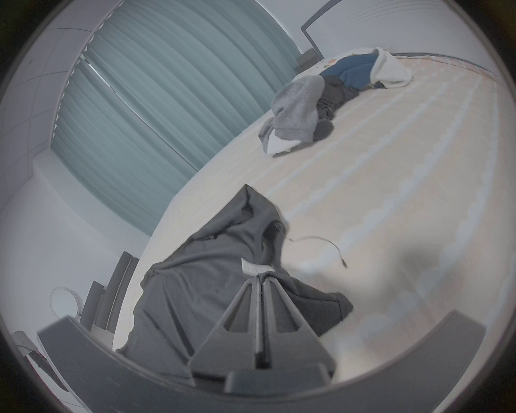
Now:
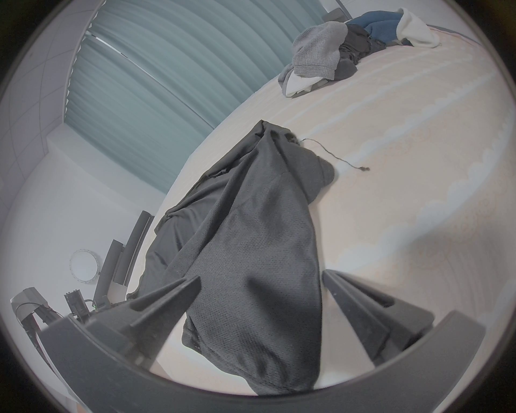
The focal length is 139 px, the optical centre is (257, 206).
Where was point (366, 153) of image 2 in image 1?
[346, 245]
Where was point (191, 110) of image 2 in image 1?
[174, 152]
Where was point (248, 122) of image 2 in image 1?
[231, 177]
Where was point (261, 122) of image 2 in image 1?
[245, 186]
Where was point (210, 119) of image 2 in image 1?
[193, 160]
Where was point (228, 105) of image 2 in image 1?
[209, 147]
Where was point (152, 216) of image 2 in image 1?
[135, 258]
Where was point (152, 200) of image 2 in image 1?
[134, 241]
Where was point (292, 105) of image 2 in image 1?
[273, 168]
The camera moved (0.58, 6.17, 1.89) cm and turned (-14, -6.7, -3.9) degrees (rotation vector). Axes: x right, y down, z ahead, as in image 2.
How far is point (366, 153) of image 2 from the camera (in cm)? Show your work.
In image 1: (346, 245)
Lens distortion: too large to triangulate
Depth ≈ 9.8 cm
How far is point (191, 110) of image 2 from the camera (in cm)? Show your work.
In image 1: (174, 152)
Lens distortion: too large to triangulate
Depth ≈ 129.7 cm
